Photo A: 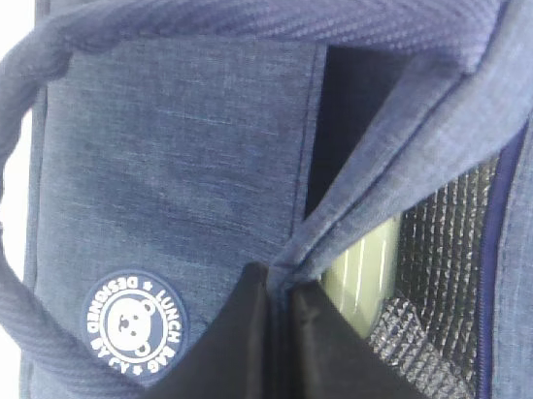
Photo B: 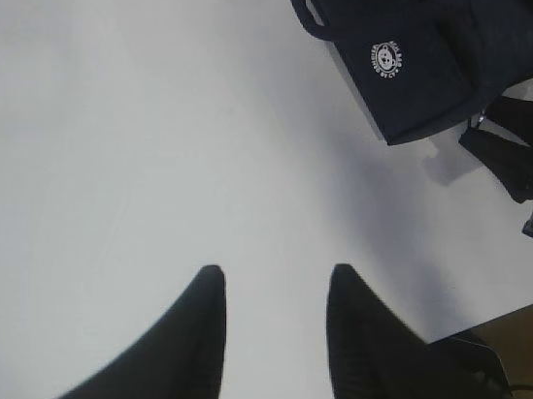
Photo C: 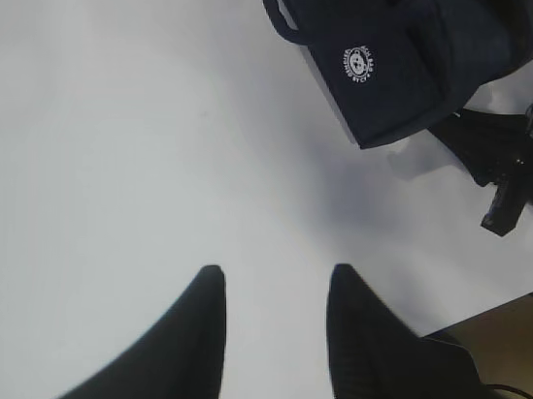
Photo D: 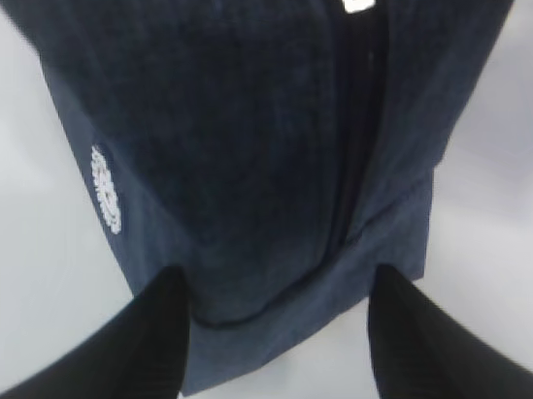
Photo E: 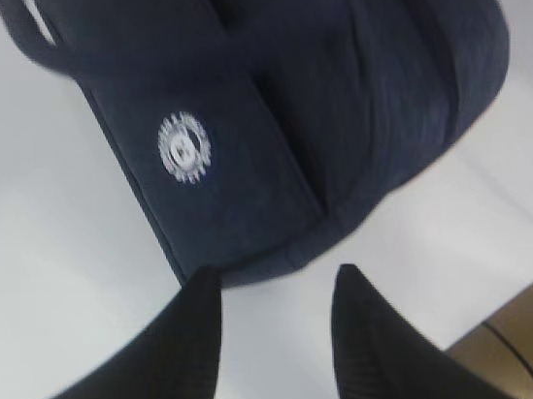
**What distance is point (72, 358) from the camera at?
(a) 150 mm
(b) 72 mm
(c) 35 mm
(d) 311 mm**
(d) 311 mm

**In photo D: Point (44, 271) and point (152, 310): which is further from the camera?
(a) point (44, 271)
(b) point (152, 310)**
(a) point (44, 271)

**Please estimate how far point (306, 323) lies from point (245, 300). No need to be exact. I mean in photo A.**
16 mm.

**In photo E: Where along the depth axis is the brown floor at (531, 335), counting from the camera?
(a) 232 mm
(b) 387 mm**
(b) 387 mm

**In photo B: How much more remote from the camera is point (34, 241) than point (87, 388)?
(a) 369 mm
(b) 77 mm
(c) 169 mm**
(a) 369 mm

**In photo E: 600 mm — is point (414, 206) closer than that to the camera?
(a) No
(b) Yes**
(b) Yes

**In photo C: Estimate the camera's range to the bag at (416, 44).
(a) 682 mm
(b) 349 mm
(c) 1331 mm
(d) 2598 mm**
(b) 349 mm

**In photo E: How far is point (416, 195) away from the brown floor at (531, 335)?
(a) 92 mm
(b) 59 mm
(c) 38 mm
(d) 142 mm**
(d) 142 mm

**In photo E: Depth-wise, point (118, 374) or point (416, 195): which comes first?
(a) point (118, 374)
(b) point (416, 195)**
(a) point (118, 374)

